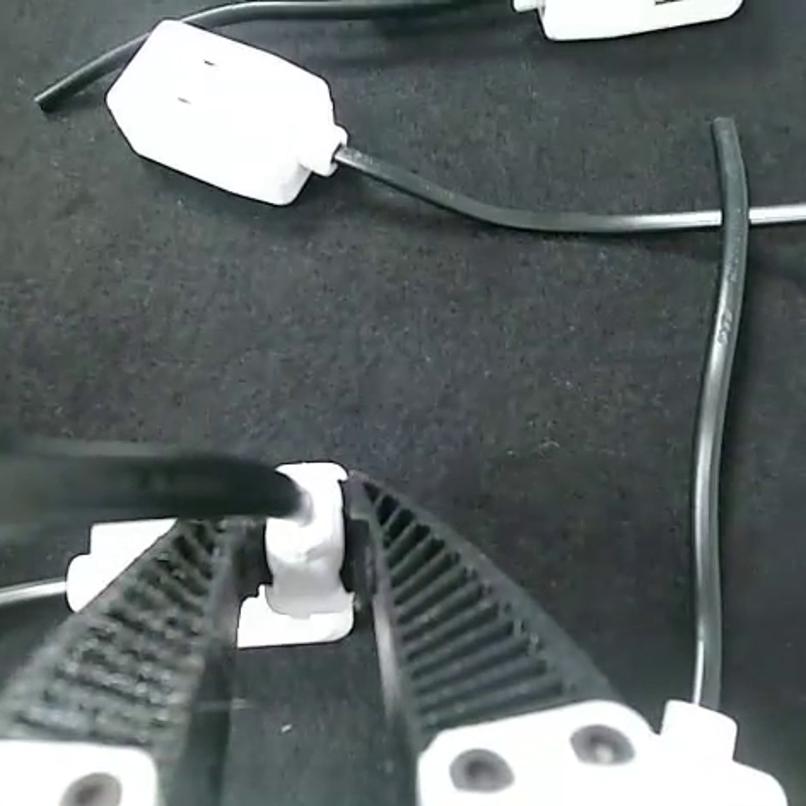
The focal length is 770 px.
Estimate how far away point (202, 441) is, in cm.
17.5
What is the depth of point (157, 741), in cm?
8.0
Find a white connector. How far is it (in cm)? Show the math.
Position in the image: (204, 103)
Opposite edges: (124, 72), (331, 155)
Apparent span = sqrt((331 - 124)^2 + (155 - 72)^2) = 223 px
True span ≈ 5.5 cm
Distance from the camera = focal length * true span / apparent span = 770 * 5.5 / 223 = 19.0 cm
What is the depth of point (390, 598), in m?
0.103
